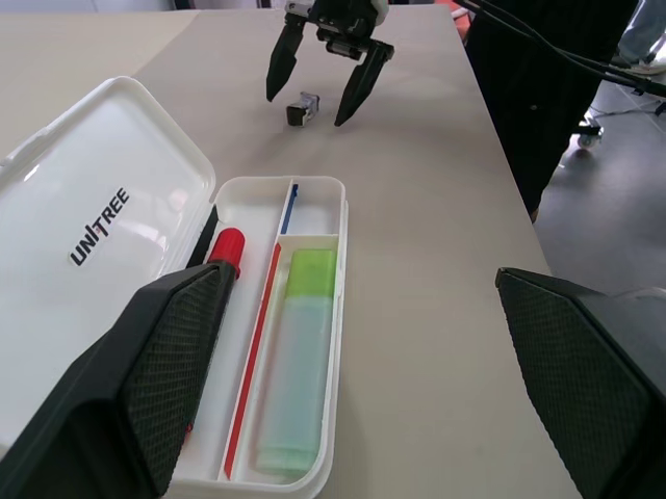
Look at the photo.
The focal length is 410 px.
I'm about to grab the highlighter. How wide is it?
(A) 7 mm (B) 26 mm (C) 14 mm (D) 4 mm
B
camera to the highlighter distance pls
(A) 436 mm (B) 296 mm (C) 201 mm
C
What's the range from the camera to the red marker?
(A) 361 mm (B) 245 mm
B
